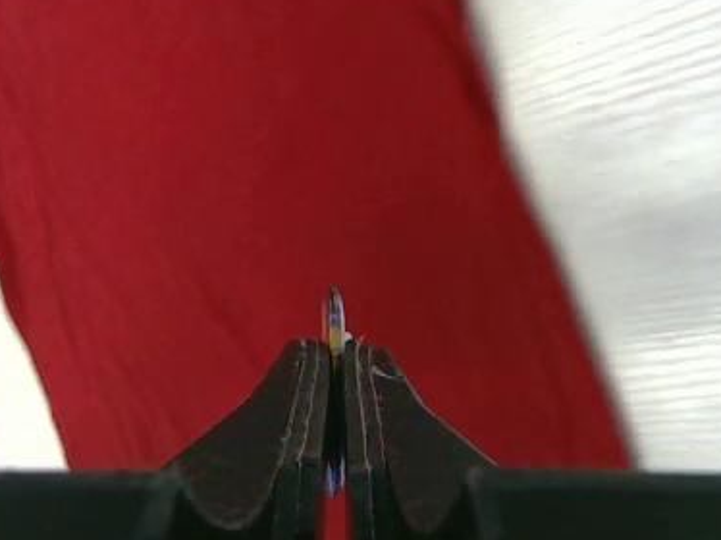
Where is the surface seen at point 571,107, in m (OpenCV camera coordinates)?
(0.067, -0.052, 0.239)

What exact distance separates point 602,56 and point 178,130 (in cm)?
23.2

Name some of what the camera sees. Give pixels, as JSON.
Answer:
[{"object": "brooch", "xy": [334, 319]}]

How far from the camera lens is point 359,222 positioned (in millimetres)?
315

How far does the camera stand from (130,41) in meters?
0.395

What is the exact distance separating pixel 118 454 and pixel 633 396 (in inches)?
15.97

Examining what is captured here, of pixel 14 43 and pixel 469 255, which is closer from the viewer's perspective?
pixel 469 255

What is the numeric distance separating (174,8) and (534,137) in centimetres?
20.2

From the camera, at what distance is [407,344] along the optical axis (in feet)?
1.037

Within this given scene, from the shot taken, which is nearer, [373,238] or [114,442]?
[373,238]

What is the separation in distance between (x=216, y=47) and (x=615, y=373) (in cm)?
22.4

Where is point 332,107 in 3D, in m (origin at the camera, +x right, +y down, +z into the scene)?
(-0.011, -0.067, 0.306)

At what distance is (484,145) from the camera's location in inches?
10.29

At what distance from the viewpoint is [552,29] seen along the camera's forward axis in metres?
0.235

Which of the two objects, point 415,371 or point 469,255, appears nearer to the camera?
point 469,255

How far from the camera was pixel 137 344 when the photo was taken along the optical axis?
1.579 ft

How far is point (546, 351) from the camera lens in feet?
0.886

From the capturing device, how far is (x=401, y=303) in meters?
0.311
